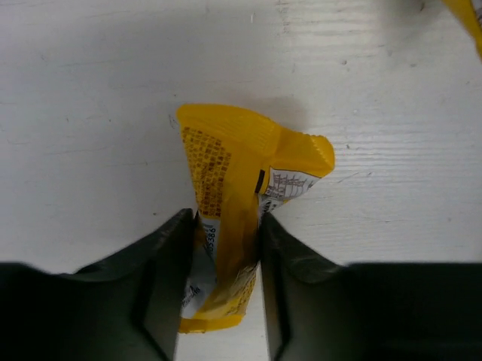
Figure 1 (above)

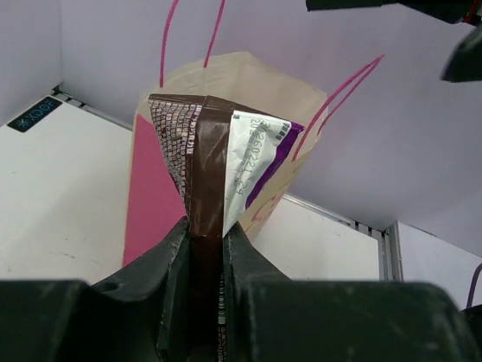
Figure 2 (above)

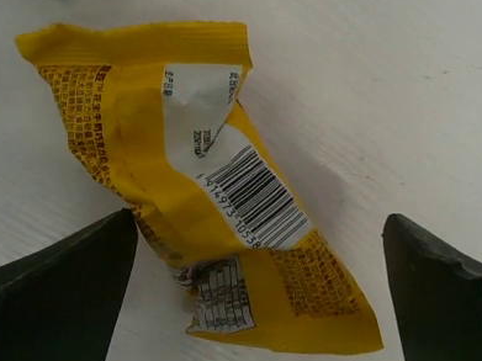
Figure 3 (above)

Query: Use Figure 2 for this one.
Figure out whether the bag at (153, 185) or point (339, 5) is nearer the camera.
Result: point (339, 5)
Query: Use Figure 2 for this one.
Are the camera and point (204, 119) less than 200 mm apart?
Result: yes
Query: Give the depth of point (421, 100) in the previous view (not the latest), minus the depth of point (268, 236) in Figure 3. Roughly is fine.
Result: 416 mm
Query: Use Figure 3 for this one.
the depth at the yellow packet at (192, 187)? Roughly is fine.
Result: roughly 130 mm
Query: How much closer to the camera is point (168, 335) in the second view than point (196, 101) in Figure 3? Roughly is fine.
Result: 56 mm
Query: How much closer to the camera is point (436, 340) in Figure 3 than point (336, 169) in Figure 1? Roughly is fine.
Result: 43 mm
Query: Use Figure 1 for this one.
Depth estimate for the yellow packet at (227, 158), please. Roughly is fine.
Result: roughly 112 mm
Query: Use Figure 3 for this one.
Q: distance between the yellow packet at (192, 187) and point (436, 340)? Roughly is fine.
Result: roughly 70 mm
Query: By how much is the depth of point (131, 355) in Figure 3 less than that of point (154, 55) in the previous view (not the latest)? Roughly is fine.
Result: 426 mm
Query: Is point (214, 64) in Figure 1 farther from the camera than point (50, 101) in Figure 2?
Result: no
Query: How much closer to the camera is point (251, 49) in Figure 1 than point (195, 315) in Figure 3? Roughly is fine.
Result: 36 mm
